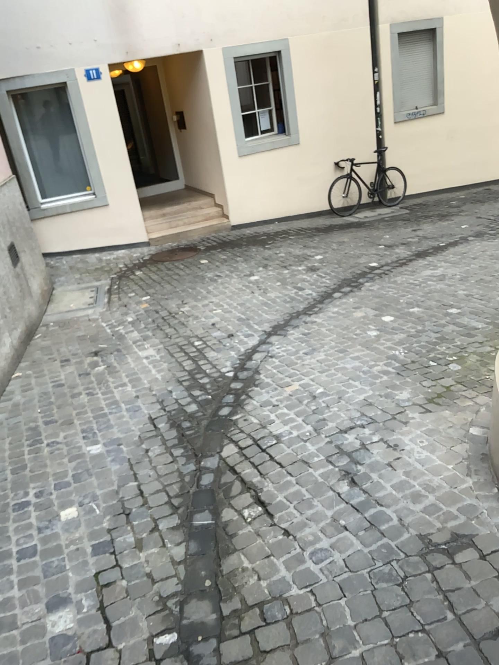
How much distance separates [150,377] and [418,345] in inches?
78.0

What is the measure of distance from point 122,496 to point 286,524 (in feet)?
2.91

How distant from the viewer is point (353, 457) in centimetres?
275

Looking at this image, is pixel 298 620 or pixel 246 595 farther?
pixel 246 595

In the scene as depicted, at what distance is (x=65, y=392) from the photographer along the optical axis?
4.07m

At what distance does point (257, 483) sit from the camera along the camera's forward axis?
2715mm

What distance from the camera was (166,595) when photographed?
2.13 metres

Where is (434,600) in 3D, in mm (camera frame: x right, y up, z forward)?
(623, -922, 1872)

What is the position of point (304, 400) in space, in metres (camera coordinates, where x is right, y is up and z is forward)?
(0.34, -0.46, 3.44)

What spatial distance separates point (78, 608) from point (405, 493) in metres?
1.41

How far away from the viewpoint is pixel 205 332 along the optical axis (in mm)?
4902

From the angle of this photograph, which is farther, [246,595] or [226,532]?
[226,532]

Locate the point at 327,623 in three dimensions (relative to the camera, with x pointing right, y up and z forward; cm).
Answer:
(26, -100, 186)

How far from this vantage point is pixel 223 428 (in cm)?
330

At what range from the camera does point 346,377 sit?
3672mm

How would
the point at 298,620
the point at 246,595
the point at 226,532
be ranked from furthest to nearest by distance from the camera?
the point at 226,532 > the point at 246,595 > the point at 298,620

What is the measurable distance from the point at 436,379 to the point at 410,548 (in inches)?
62.4

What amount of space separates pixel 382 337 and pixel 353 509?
6.91 ft

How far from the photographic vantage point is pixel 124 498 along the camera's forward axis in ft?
9.06

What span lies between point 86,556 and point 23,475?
883mm

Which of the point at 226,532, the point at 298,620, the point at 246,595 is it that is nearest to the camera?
the point at 298,620

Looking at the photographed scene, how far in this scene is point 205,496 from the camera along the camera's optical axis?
8.86 feet
